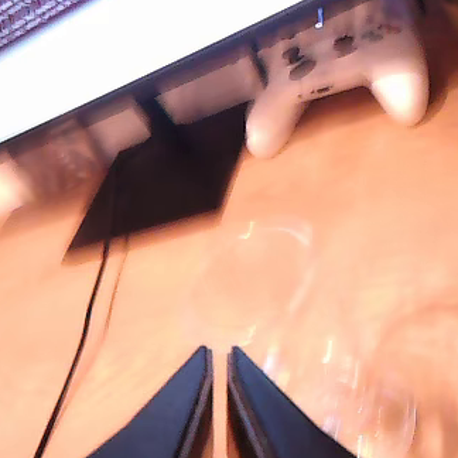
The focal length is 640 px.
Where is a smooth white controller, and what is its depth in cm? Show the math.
Position in the image: (363, 47)
Edges: (262, 91), (423, 55)
Size in pixels = √((423 - 262)² + (91 - 55)²) = 165 px
Physical size ≈ 13.8 cm
Distance from the camera = focal length · physical size / size in pixels = 640 · 13.8 / 165 = 53.5 cm
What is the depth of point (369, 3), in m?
0.550
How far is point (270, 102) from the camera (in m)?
0.541
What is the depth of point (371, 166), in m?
0.465
